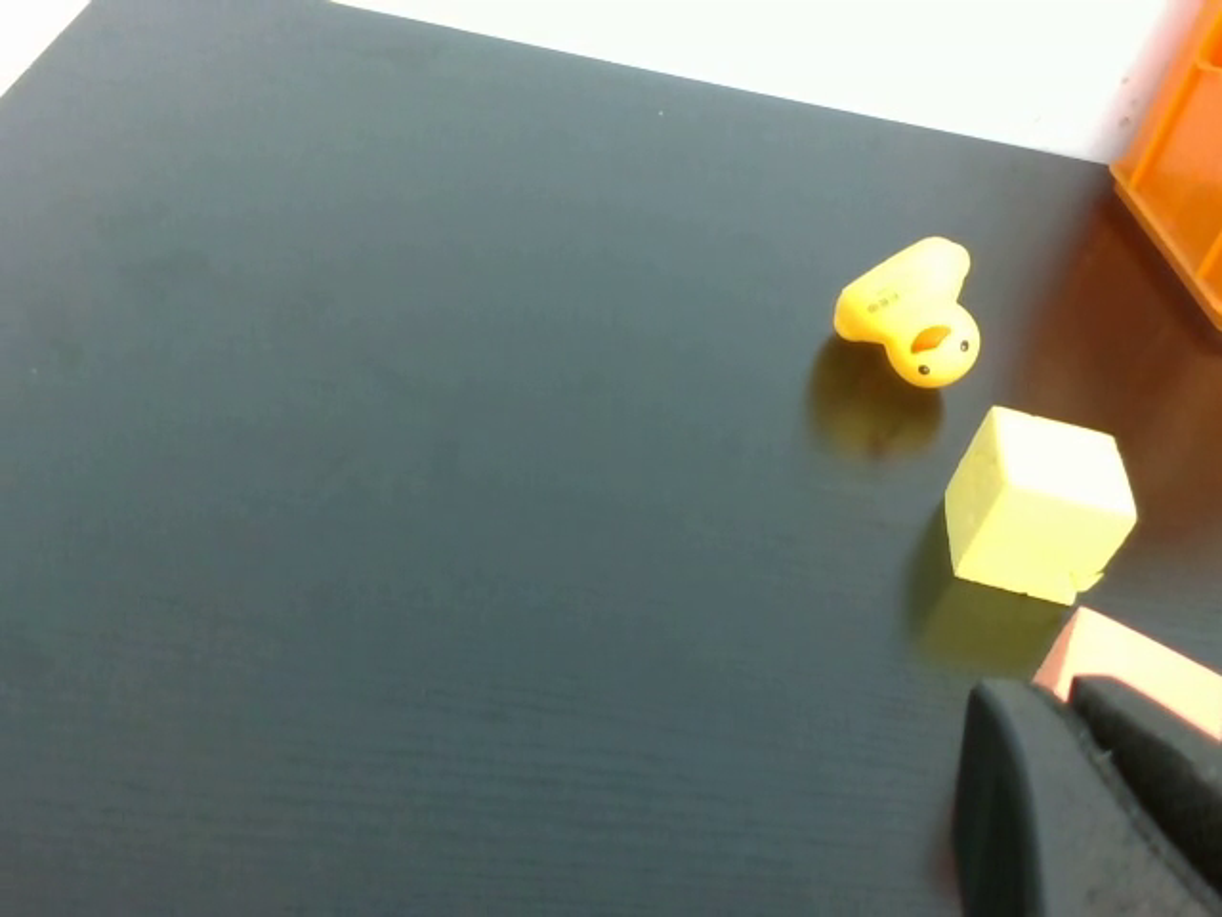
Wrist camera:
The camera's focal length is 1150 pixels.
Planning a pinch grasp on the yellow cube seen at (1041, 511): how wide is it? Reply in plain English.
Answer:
I'd put it at 5.4 cm.
